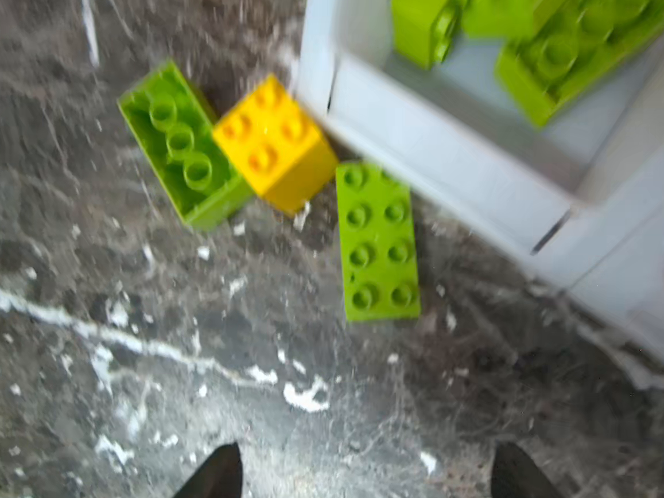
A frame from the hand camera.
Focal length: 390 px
Query: Please tell me how far I should go up or down in the gripper frame to center on the bricks at <274, 143>.
Options: up 0.054m | down 0.054m
Result: up 0.054m
Query: What forward distance along the gripper's axis separates the fingertips from the bricks at <274, 143>?
Options: 0.163m | 0.083m
Result: 0.083m
Query: Estimate the left/right move needed to align the gripper with the bricks at <274, 143>.
Options: right 0.031m | left 0.031m
Result: left 0.031m
